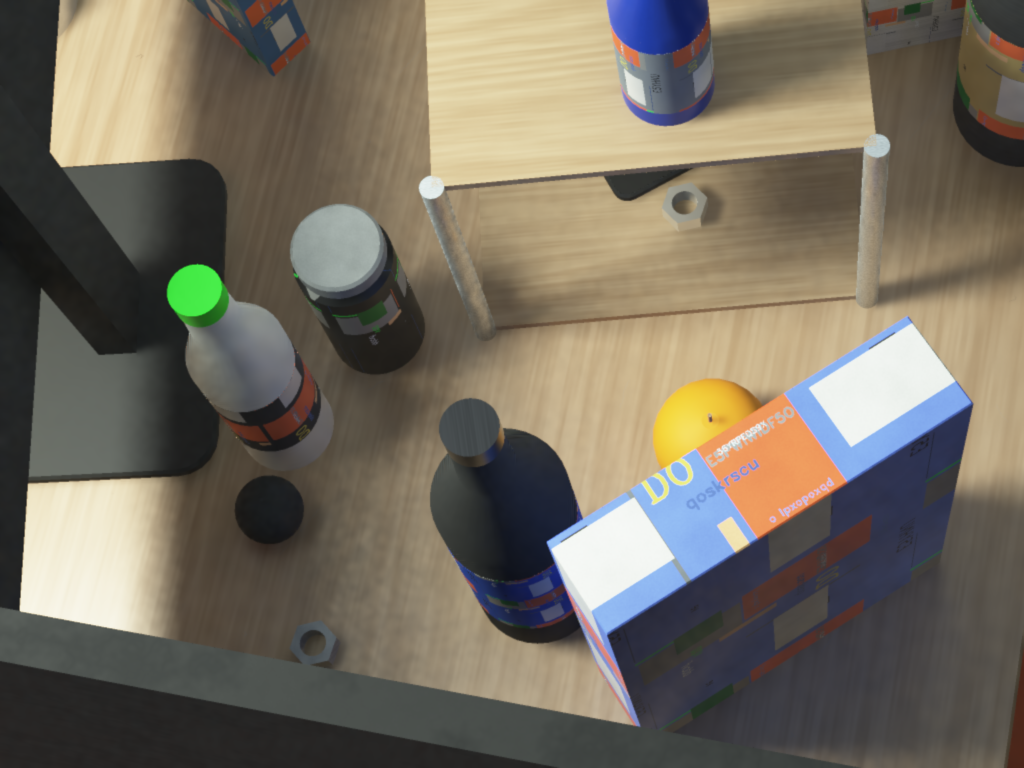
- Which is the closer of the two, the ball at 269,509 or the bottle at 505,520?
[1] the bottle
[2] the ball
- 1
- Which is the closer of the two, point 503,320 or point 560,165?
[1] point 503,320
[2] point 560,165
- 2
- Which is the closer of the two, the jar at 357,288 or point 338,689?
[1] the jar at 357,288
[2] point 338,689
- 2
- Point 788,651 is how far from the camera?
[1] 0.4 m
[2] 2.3 m
[3] 0.7 m
[4] 1.3 m
- 4
